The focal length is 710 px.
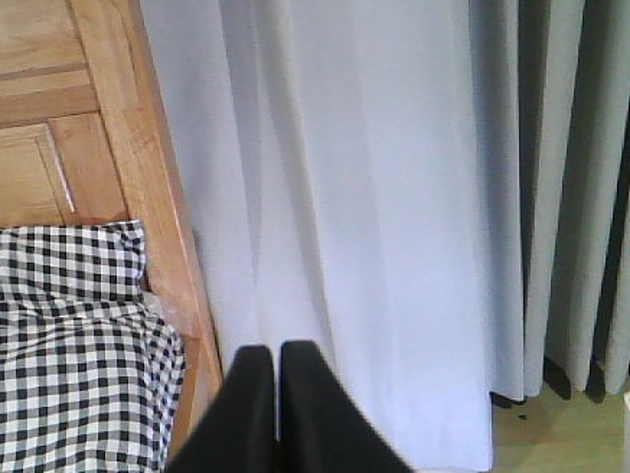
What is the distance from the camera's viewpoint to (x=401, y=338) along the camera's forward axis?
107.9cm

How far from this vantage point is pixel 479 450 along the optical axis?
3.855 ft

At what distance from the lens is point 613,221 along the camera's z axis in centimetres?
119.0

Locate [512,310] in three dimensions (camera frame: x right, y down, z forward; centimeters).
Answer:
(33.0, 12.4, 123.6)

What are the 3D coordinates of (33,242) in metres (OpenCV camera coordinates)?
(-0.347, 0.008, 0.870)

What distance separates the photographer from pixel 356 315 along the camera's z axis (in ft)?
3.382

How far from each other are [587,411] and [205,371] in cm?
75.7

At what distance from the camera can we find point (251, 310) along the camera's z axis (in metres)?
1.055

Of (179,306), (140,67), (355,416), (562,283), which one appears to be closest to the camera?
(355,416)

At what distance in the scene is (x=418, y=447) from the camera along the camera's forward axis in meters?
1.162

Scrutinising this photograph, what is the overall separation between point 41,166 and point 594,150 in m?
0.800

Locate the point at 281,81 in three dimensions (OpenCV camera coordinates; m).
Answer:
(-0.041, -0.193, 0.887)

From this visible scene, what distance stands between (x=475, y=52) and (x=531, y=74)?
10.8 cm

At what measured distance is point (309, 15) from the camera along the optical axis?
0.855m

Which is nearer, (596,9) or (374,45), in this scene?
(374,45)

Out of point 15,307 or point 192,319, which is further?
point 192,319

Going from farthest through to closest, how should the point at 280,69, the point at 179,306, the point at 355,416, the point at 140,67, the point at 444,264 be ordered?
the point at 444,264, the point at 179,306, the point at 280,69, the point at 140,67, the point at 355,416

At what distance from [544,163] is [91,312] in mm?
687

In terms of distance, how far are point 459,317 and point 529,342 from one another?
278 mm

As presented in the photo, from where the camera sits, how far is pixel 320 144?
3.022ft

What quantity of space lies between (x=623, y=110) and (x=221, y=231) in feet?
1.985

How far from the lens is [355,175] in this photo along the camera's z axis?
967 millimetres

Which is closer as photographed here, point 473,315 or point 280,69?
point 280,69
